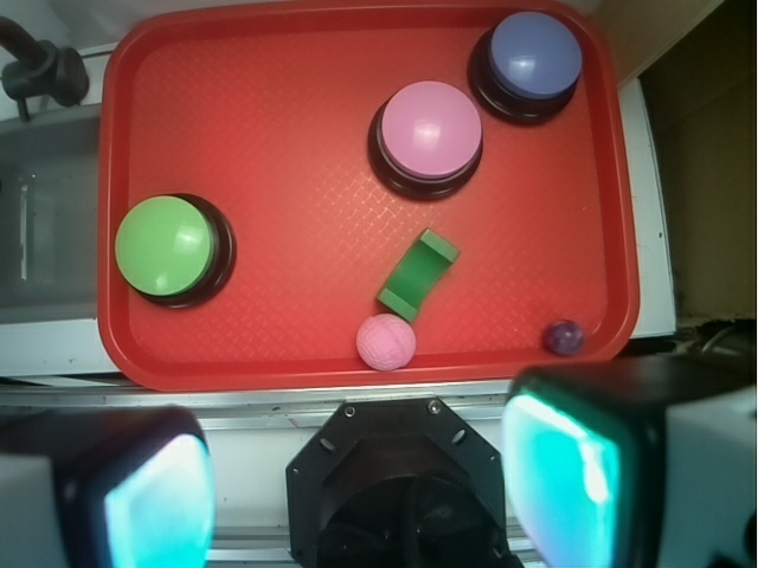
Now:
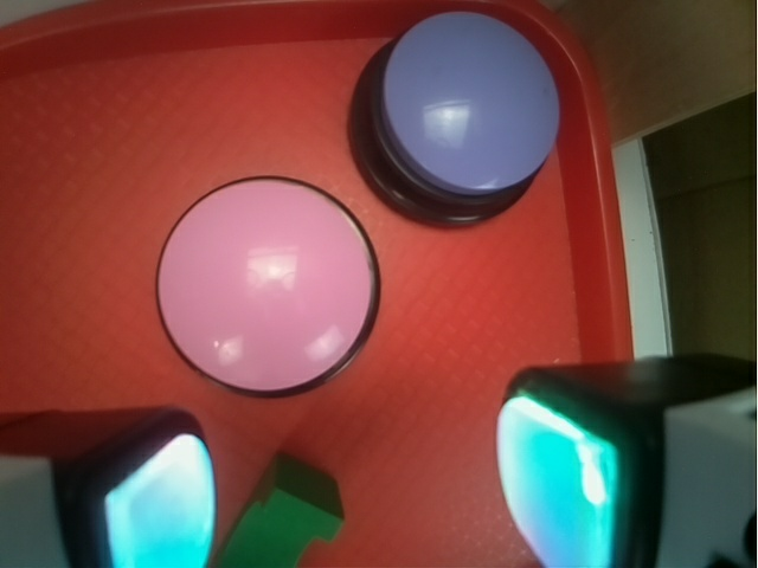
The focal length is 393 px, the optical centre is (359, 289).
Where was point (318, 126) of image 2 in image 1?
[452, 70]
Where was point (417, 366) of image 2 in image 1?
[499, 200]
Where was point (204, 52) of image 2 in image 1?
[395, 31]
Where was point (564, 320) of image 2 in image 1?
[589, 185]
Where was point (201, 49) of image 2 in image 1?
[393, 29]
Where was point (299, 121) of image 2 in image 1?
[442, 67]
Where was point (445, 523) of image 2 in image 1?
[512, 297]
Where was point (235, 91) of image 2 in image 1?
[410, 51]
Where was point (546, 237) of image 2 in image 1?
[578, 137]
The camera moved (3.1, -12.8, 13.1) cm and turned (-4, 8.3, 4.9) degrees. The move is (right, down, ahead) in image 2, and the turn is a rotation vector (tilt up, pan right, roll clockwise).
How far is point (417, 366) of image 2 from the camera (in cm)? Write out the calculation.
In image 1: (499, 200)
Lens distortion: small
Corrected for the turn = (499, 200) rotated by (4, -8.3, -4.9) degrees = (431, 166)
Parallax in y = 166 - 366 = -200 px
Pixels from centre = 166 - 289 = -123 px
Depth = (focal length × move down - pixels from centre × move ahead) / parallax = (393 × (-12.8) - (-123) × 13.1) / (-200) = (-5030.4 - (-1611.3)) / (-200) = -3419.1 / (-200) = 17.1 cm
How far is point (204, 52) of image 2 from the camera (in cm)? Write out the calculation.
In image 1: (395, 31)
Lens distortion: too large to triangulate
Estimated depth ≈ 15.5 cm
